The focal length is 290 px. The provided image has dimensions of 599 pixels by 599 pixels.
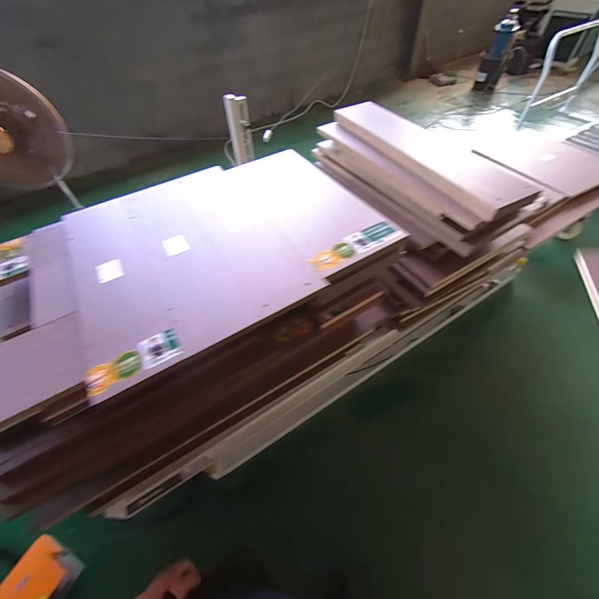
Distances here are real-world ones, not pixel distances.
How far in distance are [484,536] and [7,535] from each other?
73.57 inches

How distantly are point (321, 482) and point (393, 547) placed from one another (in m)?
0.391

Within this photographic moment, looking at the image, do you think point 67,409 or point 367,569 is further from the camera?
point 367,569

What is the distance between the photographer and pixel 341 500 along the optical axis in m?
1.451

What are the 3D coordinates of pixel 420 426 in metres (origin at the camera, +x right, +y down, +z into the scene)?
(0.576, 0.605, 1.441)

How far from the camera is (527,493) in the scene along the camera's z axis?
1.186m

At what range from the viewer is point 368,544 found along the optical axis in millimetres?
1339

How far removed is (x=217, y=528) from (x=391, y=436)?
91.8 centimetres

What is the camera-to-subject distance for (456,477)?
1.323 metres

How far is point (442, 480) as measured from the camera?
133.1cm

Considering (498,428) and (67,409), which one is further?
(498,428)

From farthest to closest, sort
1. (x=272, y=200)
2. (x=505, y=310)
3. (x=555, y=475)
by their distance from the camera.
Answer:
(x=505, y=310)
(x=555, y=475)
(x=272, y=200)

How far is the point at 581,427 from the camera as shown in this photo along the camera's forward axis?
123.0cm

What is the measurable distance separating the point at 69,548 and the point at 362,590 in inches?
46.82

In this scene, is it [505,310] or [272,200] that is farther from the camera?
[505,310]

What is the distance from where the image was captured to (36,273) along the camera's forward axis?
0.707 metres

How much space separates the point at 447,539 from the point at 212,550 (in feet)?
3.318

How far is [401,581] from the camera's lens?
124.1 centimetres

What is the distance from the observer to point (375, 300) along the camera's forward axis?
781mm

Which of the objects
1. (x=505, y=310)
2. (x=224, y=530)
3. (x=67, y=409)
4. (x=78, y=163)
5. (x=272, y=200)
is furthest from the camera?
(x=505, y=310)

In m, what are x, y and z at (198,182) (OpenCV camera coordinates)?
(-0.306, -0.356, 0.868)

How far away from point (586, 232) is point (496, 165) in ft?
3.254

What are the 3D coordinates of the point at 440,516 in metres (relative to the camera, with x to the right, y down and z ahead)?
(0.600, 0.926, 1.302)
